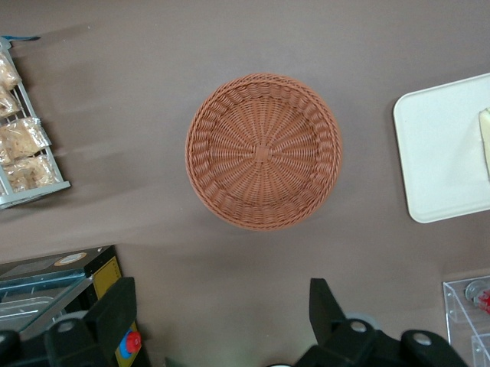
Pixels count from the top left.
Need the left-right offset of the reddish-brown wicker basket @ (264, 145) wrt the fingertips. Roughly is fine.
5 centimeters right, more or less.
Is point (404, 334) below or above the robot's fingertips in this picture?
In the picture, point (404, 334) is below the robot's fingertips.
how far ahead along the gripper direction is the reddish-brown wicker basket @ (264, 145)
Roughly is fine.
Something like 44 centimeters.
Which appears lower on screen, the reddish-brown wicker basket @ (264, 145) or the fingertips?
In the camera image, the fingertips appear lower than the reddish-brown wicker basket @ (264, 145).
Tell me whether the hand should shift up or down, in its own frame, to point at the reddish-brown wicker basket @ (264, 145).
The gripper should go up.
